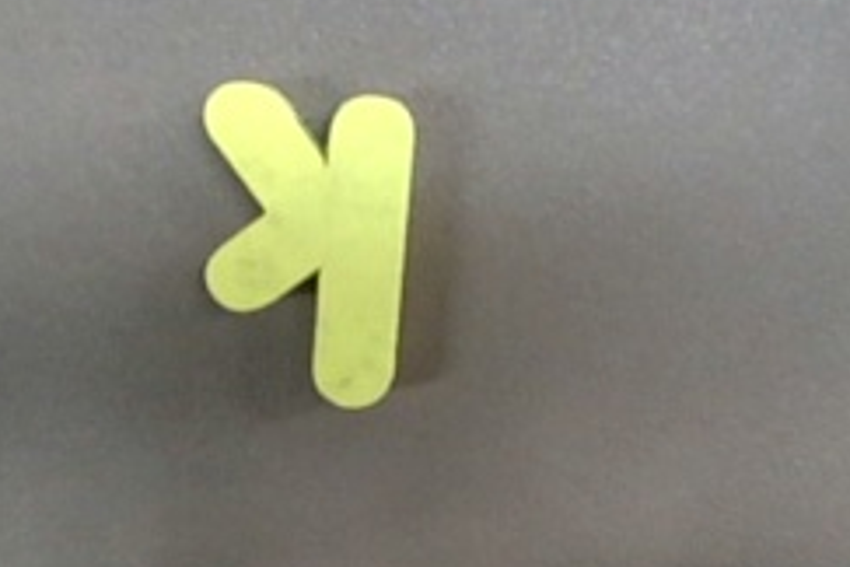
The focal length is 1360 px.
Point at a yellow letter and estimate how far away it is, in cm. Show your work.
Location: (334, 208)
Edges: (229, 239), (403, 253)
Size in the image = √((403 - 229)² + (253 - 239)²) = 175 px
Real size ≈ 1.8 cm
Depth = focal length · real size / size in the image = 1360 · 1.8 / 175 = 14.0 cm
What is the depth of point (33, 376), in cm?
15.3
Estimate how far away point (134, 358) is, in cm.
15.3
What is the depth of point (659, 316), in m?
0.15
